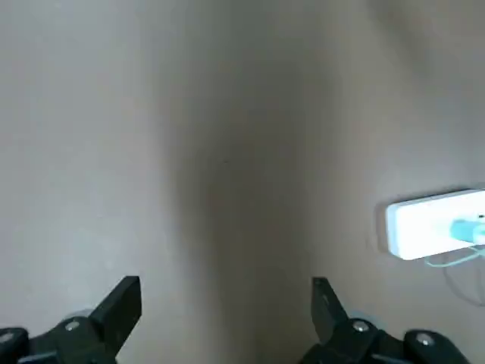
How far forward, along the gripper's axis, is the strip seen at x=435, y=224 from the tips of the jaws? around 12.1 in
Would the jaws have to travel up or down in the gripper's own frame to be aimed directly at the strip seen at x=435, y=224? down
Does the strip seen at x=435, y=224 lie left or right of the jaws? right
